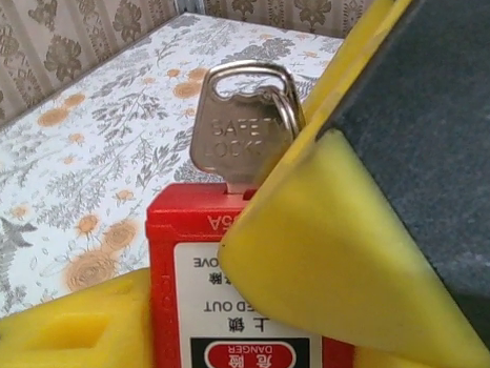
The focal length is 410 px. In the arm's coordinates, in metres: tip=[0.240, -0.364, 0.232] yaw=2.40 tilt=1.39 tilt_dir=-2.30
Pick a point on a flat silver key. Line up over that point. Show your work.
Flat silver key: at (233, 130)
Where the gripper would land: (250, 286)
Offset right in the image ≈ 0.001 m
Offset up in the image ≈ 0.013 m
Image right, in the arm's axes = (cos(yaw), sin(yaw)) = (cos(2.40), sin(2.40)) = (-0.737, 0.675)
Image up, in the arm's axes = (-sin(yaw), cos(yaw)) = (-0.675, -0.737)
Move = offset right × image right + offset up × image up = 0.001 × (-0.737, 0.675) + 0.013 × (-0.675, -0.737) = (-0.010, -0.009) m
New position = tip + move = (0.240, -0.364) + (-0.010, -0.009) = (0.230, -0.373) m
Distance to move = √((-0.010)² + (-0.009)²) = 0.013 m
Lined up already (within 0.02 m)? 0.013 < 0.02, so yes
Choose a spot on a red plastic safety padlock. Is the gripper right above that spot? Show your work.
Red plastic safety padlock: at (178, 231)
Where the gripper would land: (250, 286)
Offset right in the image ≈ -0.010 m
Offset up in the image ≈ -0.005 m, ignoring height (the point only appears above the landing spot because of the viewpoint)
Image right, in the arm's axes = (cos(yaw), sin(yaw)) = (cos(2.40), sin(2.40)) = (-0.737, 0.675)
Image up, in the arm's axes = (-sin(yaw), cos(yaw)) = (-0.675, -0.737)
Move = offset right × image right + offset up × image up = -0.010 × (-0.737, 0.675) + (-0.005) × (-0.675, -0.737) = (0.011, -0.003) m
New position = tip + move = (0.240, -0.364) + (0.011, -0.003) = (0.251, -0.367) m
Distance to move = √(0.011² + (-0.003)²) = 0.011 m
Lined up (within 0.02 m)? 0.011 < 0.02, so yes
